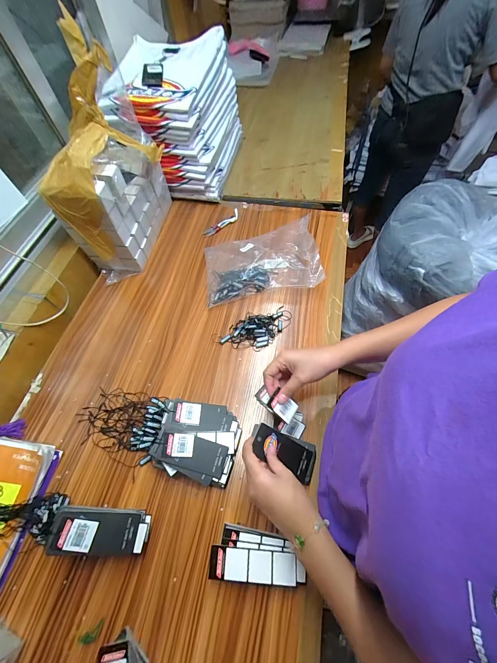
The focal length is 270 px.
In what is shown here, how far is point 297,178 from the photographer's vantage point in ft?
2.727

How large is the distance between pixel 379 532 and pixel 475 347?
0.152 meters

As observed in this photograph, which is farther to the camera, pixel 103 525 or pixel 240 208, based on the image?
pixel 240 208

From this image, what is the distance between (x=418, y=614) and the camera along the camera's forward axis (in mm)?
159

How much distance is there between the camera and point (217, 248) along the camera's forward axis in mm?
687

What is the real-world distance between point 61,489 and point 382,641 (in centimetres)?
49.0

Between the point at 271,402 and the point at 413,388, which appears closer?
the point at 413,388

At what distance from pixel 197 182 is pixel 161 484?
730mm

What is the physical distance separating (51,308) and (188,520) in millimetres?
516

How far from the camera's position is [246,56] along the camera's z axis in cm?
127.0

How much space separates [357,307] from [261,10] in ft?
4.507

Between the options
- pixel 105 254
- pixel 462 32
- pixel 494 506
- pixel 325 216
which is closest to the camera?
pixel 494 506

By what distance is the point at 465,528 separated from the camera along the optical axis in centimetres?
15.7

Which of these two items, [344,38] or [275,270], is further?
[344,38]

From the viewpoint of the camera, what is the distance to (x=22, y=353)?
548mm

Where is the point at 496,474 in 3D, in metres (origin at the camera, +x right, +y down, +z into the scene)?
(0.150, 0.086, 0.161)

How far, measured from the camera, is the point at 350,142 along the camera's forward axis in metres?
1.503

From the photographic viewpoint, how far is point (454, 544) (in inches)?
6.16

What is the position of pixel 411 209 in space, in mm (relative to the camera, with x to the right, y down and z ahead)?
(502, -375, 822)

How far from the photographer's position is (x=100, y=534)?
380 mm

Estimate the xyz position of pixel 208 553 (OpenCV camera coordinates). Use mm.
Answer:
(-63, 344, 413)

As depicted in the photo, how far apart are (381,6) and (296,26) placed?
60.9 centimetres

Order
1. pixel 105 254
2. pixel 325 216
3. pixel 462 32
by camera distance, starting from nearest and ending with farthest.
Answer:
pixel 105 254, pixel 325 216, pixel 462 32
